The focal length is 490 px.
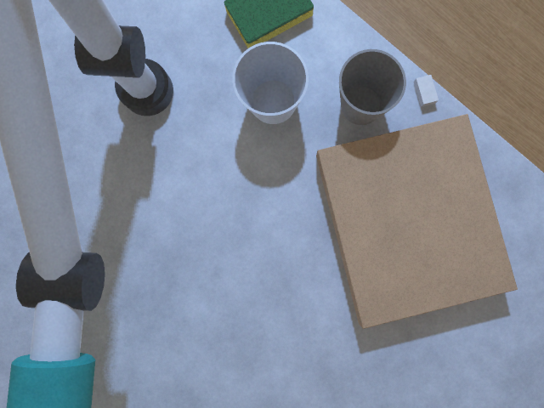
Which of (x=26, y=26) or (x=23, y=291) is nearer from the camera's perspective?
(x=26, y=26)

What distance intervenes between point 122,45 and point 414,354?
512 mm

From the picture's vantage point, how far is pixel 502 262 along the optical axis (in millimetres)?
607

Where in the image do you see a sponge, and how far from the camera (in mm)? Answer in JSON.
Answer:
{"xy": [266, 17], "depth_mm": 663}

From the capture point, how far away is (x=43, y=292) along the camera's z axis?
0.45m

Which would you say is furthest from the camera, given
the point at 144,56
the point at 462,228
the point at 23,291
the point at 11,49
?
the point at 462,228

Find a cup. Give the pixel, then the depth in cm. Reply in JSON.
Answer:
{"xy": [371, 86], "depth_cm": 66.5}

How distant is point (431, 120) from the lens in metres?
0.67

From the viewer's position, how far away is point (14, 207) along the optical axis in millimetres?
681

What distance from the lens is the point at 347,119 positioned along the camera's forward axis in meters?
0.67

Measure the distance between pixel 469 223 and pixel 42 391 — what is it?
498mm

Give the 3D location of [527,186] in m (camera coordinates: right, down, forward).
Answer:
(0.347, -0.024, 0.655)

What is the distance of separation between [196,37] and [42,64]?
35.2 cm

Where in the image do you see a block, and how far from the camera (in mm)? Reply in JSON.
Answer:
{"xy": [426, 90], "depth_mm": 658}

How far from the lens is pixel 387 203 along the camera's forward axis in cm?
62.0

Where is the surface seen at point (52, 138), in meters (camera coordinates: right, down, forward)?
(-0.171, -0.051, 0.394)

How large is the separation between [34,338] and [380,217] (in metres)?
0.40

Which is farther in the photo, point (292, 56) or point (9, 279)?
point (9, 279)

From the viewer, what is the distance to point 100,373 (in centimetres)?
65.6

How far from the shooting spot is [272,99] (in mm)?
676
